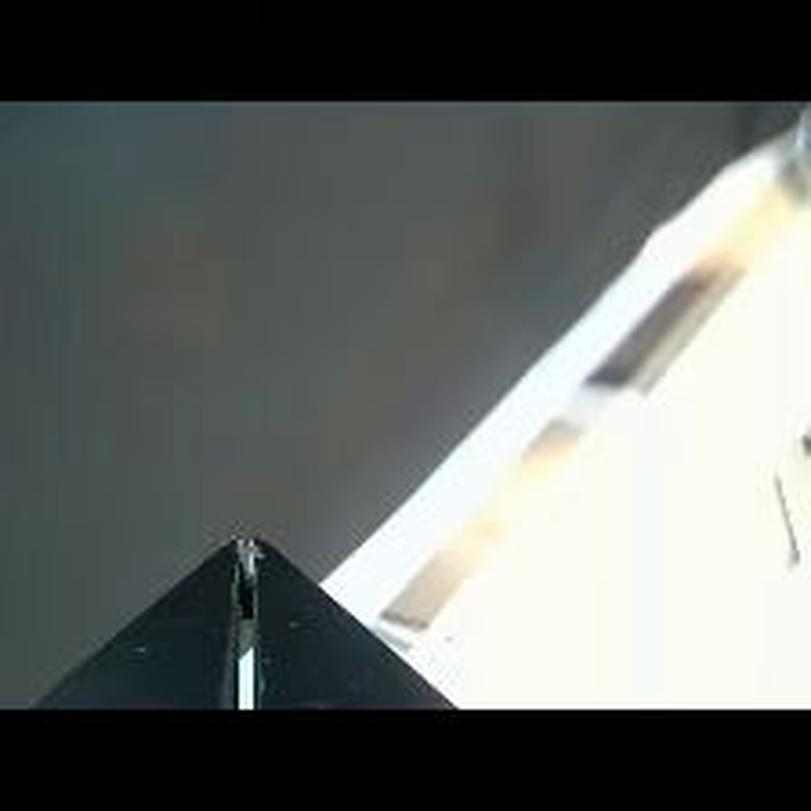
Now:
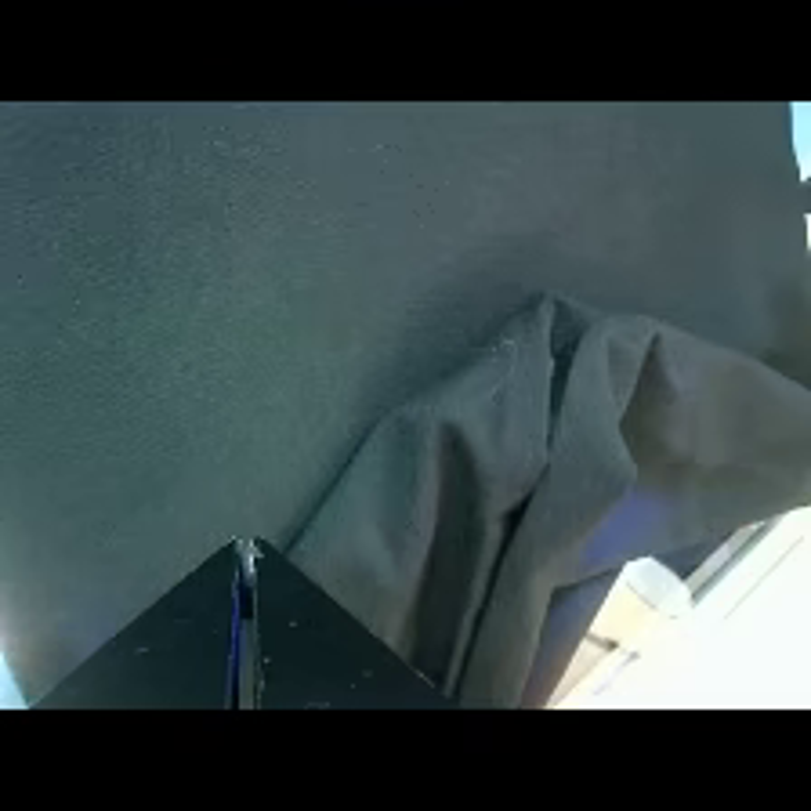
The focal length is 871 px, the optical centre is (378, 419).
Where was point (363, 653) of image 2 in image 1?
on the gripper
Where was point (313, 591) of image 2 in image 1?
on the gripper
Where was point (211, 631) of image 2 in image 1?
on the gripper
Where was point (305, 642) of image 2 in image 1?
on the gripper
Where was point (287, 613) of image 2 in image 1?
on the gripper
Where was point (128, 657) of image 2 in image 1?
on the gripper
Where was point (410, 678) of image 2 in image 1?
on the gripper
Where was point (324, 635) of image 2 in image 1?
on the gripper
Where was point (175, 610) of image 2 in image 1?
on the gripper
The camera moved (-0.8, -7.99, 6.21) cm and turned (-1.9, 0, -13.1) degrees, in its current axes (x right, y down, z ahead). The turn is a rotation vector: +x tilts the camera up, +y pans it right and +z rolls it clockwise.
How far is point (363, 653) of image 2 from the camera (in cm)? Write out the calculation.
Same point in image 1: it moves with the camera, so can't triangulate
Depth ≈ 11.3 cm
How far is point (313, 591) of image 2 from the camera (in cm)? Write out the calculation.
Same point in image 1: it moves with the camera, so can't triangulate
Depth ≈ 13.5 cm
